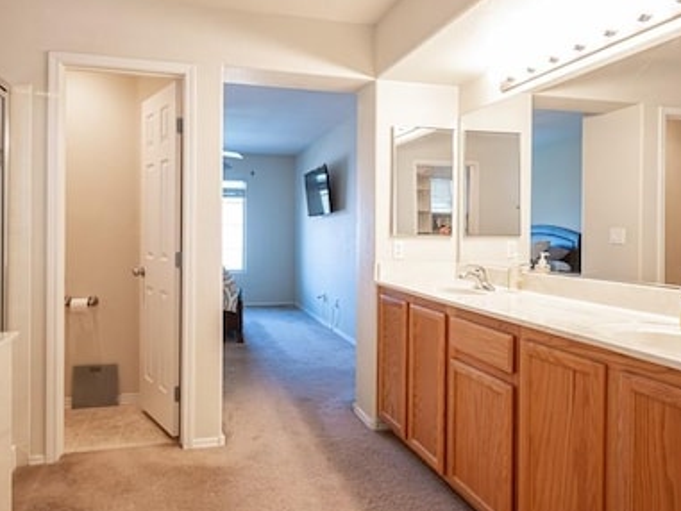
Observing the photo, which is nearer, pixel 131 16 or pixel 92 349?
pixel 131 16

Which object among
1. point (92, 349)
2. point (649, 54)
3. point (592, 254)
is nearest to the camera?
point (649, 54)

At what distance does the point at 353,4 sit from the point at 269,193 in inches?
214

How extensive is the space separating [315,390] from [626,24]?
2.99 metres

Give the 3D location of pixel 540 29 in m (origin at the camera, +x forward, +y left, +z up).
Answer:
(2.30, -0.92, 1.06)

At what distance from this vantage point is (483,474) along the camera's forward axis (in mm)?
2053

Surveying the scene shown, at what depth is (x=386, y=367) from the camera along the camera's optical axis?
2954 millimetres

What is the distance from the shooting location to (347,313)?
18.3 ft

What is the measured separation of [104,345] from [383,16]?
9.43ft

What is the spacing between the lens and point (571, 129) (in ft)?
8.00

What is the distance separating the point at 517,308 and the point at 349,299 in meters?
3.47

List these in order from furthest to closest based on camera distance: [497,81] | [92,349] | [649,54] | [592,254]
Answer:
[92,349], [497,81], [592,254], [649,54]

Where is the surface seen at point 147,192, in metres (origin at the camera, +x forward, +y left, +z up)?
(3.20, 1.31, 0.43)

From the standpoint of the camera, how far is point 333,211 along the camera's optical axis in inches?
240

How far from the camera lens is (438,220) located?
3.14 m

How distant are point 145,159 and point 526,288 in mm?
2520

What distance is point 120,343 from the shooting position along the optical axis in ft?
11.3

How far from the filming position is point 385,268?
3.07 metres

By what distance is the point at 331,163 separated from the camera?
244 inches

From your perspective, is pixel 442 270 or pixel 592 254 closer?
pixel 592 254

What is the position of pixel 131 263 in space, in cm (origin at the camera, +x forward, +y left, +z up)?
(346, 153, -5)

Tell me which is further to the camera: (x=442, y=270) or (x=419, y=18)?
(x=442, y=270)

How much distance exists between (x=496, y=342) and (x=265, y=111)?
394cm
